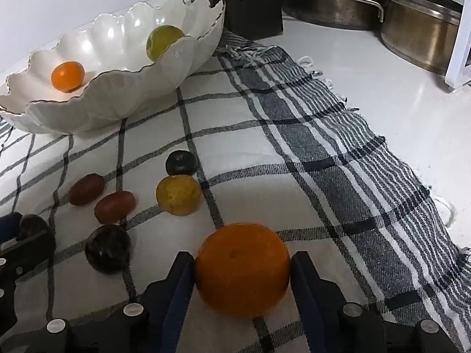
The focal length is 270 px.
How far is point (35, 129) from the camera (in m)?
0.199
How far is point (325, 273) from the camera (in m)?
0.134
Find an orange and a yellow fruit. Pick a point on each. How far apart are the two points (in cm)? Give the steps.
Orange: at (242, 264), depth ≈ 10.7 cm
Yellow fruit: at (178, 193), depth ≈ 15.1 cm
Difference in the image plane ≈ 4.6 cm
Depth difference = 15.1 − 10.7 = 4.4 cm
Distance = √(difference in the image plane² + depth difference²) = √(4.6² + 4.4²) = 6.4 cm
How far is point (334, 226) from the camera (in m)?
0.151
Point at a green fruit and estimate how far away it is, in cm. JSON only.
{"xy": [163, 36], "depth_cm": 25.7}
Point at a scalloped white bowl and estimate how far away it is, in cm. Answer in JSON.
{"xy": [122, 78], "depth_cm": 16.8}
